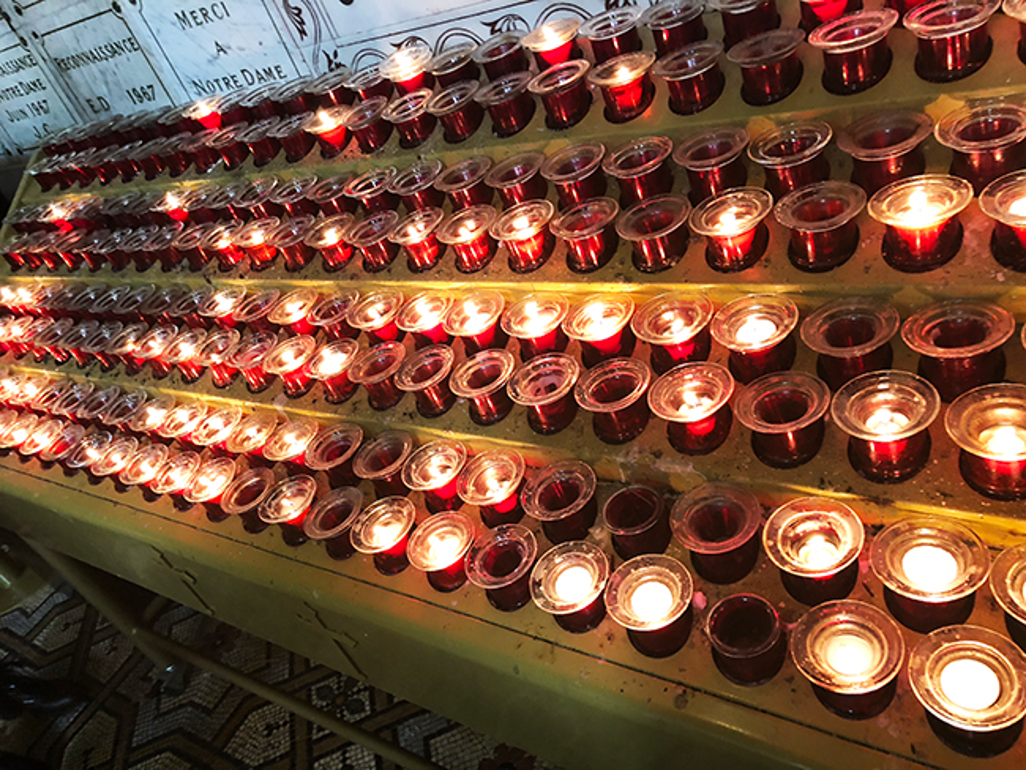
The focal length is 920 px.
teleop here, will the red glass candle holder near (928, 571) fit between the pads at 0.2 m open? Yes
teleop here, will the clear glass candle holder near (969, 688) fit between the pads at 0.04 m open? No
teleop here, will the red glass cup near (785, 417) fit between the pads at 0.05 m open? No
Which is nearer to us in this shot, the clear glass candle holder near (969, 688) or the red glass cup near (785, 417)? The clear glass candle holder
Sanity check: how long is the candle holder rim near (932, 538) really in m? 0.074 m
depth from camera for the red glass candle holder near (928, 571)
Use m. 0.581 m
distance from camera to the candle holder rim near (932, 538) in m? 0.584 m
